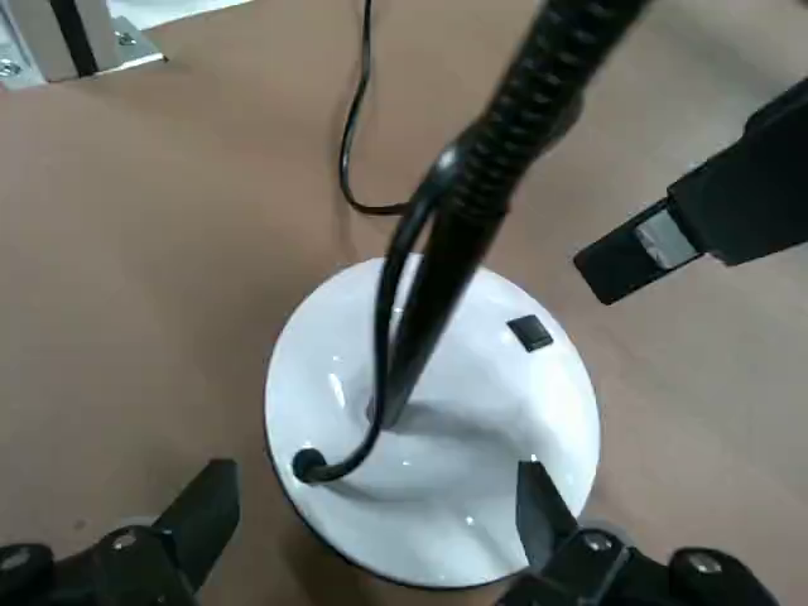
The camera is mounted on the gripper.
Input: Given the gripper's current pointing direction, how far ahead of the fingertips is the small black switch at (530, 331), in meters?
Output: 0.071 meters
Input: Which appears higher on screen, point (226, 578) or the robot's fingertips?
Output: the robot's fingertips
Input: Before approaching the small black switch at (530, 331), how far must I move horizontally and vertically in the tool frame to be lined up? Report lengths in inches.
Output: 2.5 inches right / 1.3 inches up
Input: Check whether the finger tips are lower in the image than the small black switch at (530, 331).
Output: yes
